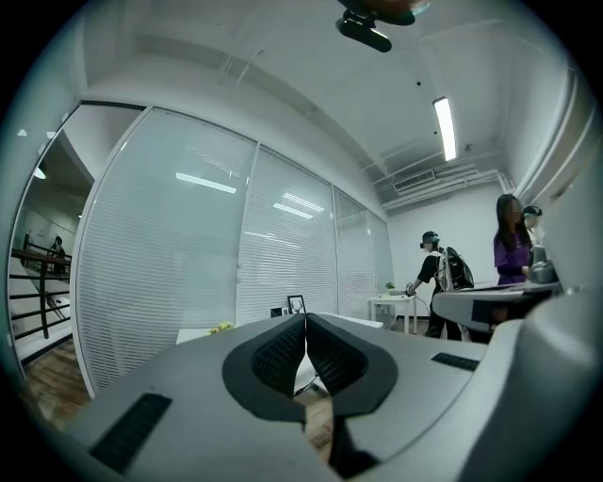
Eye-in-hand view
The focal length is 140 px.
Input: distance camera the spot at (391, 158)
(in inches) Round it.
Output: ~96 inches
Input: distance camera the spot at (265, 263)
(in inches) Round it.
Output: ~43 inches
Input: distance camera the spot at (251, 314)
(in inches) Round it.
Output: ~37 inches
